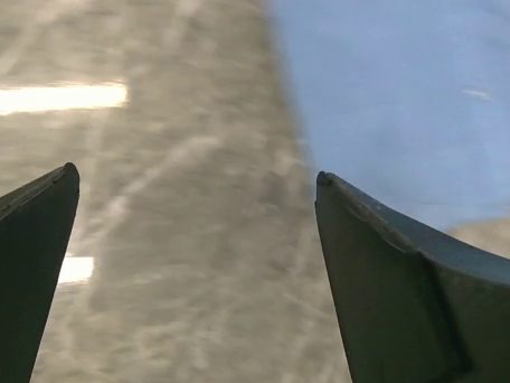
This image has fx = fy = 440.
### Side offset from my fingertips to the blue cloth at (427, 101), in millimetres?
right 168

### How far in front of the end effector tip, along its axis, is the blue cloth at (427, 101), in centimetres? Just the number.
14.7

